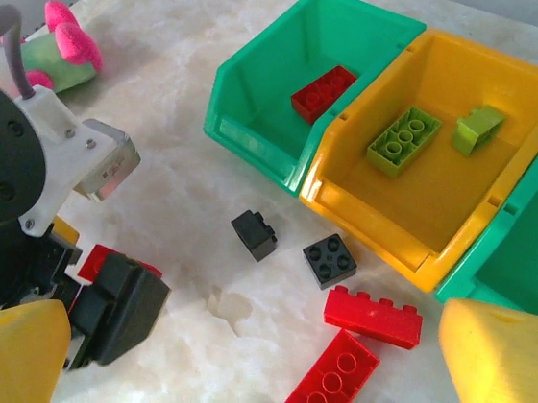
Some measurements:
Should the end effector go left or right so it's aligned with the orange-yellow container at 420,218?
right
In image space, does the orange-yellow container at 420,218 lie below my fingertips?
no
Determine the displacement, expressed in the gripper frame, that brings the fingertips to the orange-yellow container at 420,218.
right by 0.139 m, down by 0.095 m, forward by 0.197 m
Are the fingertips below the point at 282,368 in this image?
no
